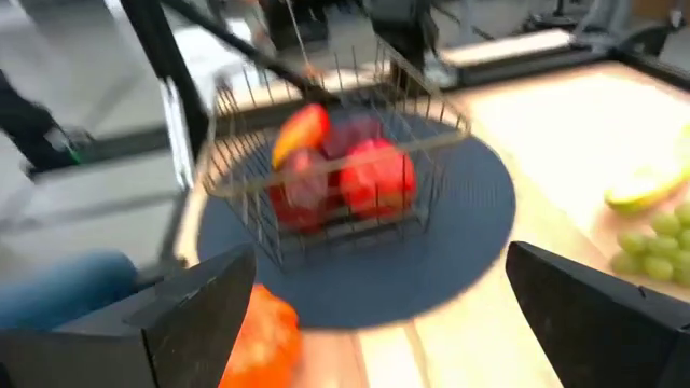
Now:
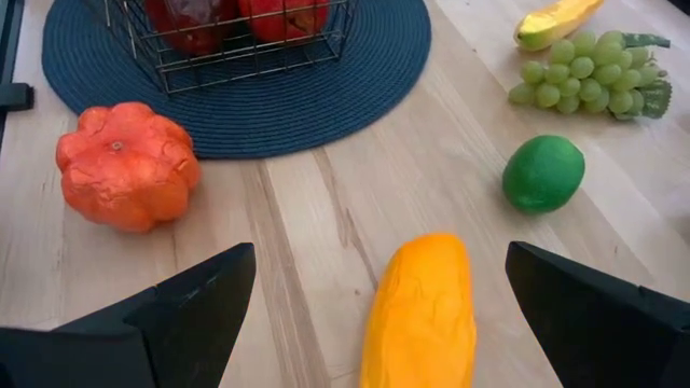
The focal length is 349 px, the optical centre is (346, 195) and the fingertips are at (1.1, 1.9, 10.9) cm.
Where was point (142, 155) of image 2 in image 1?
[258, 340]
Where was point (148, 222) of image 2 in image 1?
out of view
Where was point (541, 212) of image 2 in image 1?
out of view
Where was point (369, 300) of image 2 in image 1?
out of view
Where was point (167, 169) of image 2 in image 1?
[275, 351]
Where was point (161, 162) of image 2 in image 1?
[271, 344]
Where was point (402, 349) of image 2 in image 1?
out of view
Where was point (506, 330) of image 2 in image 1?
out of view
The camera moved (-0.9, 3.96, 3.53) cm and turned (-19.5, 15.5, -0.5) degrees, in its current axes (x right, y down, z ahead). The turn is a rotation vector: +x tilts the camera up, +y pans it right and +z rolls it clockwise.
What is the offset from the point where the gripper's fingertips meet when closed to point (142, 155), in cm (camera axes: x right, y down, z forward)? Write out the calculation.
Same point in image 1: (258, 340)
Lens distortion: small
With the camera's turn undone = (258, 340) rotated by (19.5, -15.5, 0.5) degrees = (158, 220)
Parallax in y = 220 − 155 = 65 px
Pixels from centre = 220 − 195 = 25 px
Depth = (focal length × move down − pixels from centre × move ahead) / parallax = (349 × 3.96 − 25 × 3.53) / 65 = (1382.04 − 88.25) / 65 = 1293.79 / 65 = 19.9 cm
Right of the camera = (x − centre x) × depth / focal length = (142 − 346) × 19.9 / 349 = -11.6 cm
Down from the camera = (y − centre y) × depth / focal length = (155 − 195) × 19.9 / 349 = -2.3 cm
From the fingertips = (right, down, depth) − fingertips = (-11.6, -2.3, 19.9) − (1.1, 1.9, 10.9) = (-12.7, -4.2, 9.0) cm
Between the fingers? no
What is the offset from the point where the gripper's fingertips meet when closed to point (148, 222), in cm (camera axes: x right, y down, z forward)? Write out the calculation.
Same point in image 1: out of view, so can't triangulate
Estimated depth ≈ 21.4 cm
Right of the camera ≈ -12.3 cm
Down from the camera ≈ 1.7 cm
From the fingertips = (right, down, depth) − fingertips = (-12.3, 1.7, 21.4) − (1.1, 1.9, 10.9) = (-13.4, -0.2, 10.5) cm
Between the fingers? no
